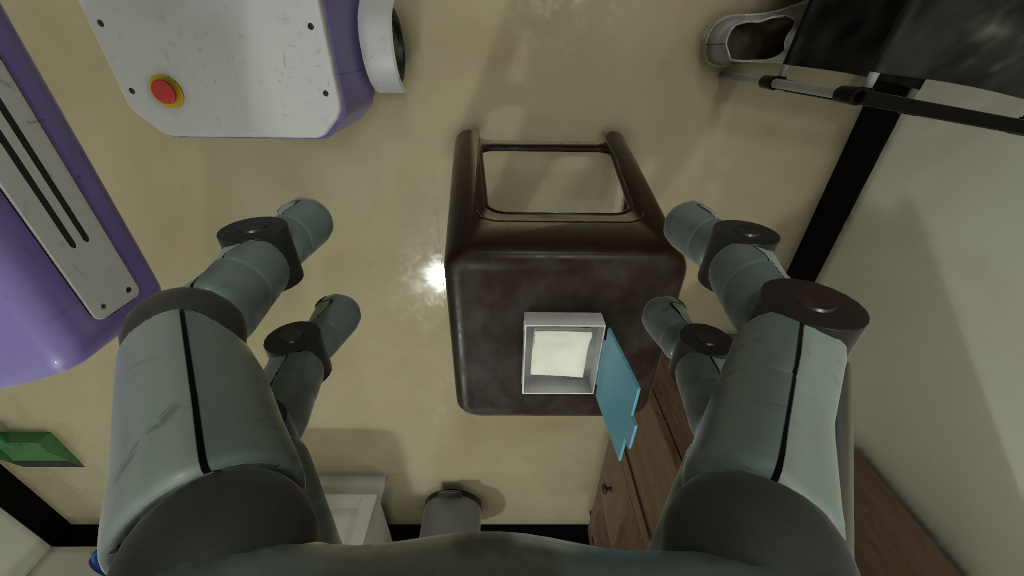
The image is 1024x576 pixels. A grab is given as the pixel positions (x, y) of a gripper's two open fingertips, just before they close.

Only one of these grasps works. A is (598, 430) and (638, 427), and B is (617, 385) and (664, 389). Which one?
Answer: A

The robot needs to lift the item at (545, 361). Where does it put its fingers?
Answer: [[600, 417], [647, 415]]

